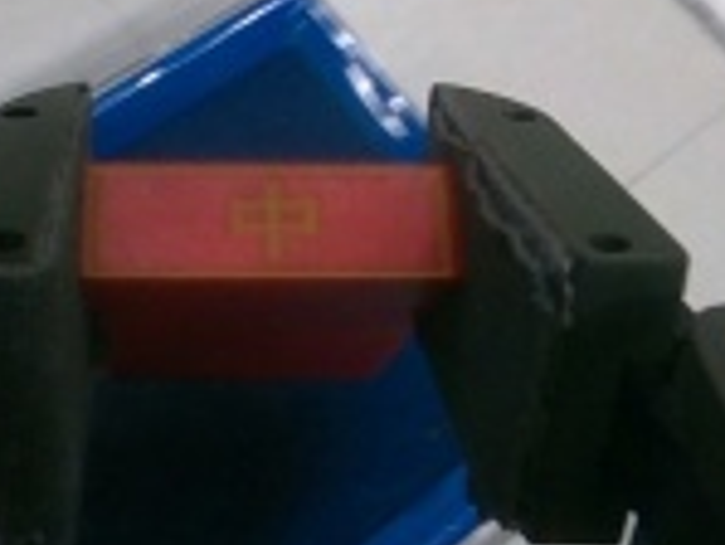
The camera's distance to the point at (493, 70) comes out to 7.6 inches.
The camera's distance to the point at (357, 479) comes out to 5.8 inches.
The camera's distance to the point at (2, 318) comes out to 3.0 inches.
The camera's distance to the point at (639, 513) comes out to 3.5 inches.
The camera's distance to the point at (206, 474) comes out to 5.5 inches.
The camera's distance to the point at (464, 124) comes out to 4.1 inches.
The z-distance from the camera to the point at (70, 138) is 3.8 inches.
The point at (639, 513) and the point at (464, 124) are 1.5 inches apart.
